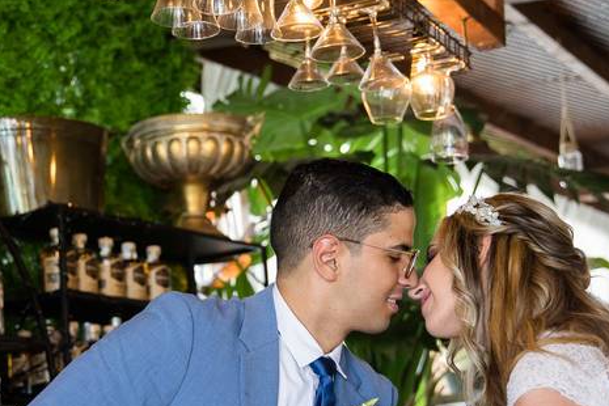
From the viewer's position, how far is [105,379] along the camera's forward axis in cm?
198

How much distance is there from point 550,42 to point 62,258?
12.3 ft

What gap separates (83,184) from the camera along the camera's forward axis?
3962 millimetres

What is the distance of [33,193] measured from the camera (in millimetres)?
3851

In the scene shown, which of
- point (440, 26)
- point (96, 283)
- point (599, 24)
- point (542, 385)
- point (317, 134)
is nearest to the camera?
point (542, 385)

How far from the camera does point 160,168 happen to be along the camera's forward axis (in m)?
4.38

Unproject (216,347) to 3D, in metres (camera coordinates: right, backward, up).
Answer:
(-0.15, -2.13, -0.25)

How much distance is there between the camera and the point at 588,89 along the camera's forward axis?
27.7 ft

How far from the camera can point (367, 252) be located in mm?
2324

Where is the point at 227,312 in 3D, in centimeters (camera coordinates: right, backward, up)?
(-14, -222, -19)

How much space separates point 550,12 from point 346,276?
4.67 metres

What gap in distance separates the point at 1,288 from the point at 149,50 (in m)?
1.47

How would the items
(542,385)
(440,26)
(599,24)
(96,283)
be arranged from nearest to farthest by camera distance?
(542,385) < (440,26) < (96,283) < (599,24)

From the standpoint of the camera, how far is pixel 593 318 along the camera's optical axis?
6.91 ft

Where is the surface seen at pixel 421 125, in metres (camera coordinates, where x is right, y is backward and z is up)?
(0.46, -5.10, 0.31)

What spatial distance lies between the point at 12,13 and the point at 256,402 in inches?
100

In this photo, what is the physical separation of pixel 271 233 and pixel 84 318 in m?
1.94

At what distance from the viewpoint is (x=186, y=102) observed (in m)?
5.14

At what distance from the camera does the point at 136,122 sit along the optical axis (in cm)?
464

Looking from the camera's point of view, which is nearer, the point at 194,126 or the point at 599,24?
the point at 194,126

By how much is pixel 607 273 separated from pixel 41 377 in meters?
8.42

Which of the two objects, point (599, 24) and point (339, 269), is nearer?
point (339, 269)

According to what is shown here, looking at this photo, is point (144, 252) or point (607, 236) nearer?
point (144, 252)
